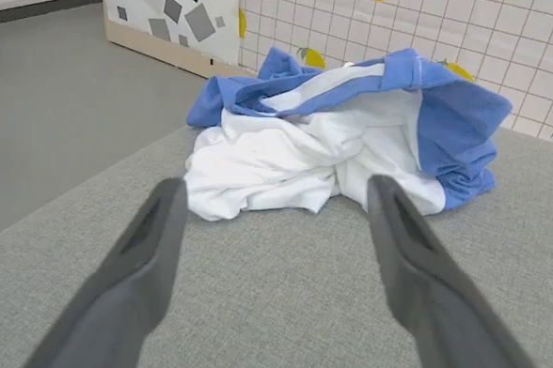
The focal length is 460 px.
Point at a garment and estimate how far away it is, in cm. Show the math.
Location: (313, 130)
Endpoints: (199, 135), (496, 127)
Span in pixels = √((496 - 199)² + (135 - 127)²) = 297 px
Physical span ≈ 21.2 cm
Depth = focal length · physical span / span in pixels = 460 · 21.2 / 297 = 32.8 cm
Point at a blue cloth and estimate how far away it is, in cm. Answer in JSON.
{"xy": [464, 111], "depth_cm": 28.9}
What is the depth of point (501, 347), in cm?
7.6
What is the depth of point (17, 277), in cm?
28.3
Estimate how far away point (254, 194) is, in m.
0.327
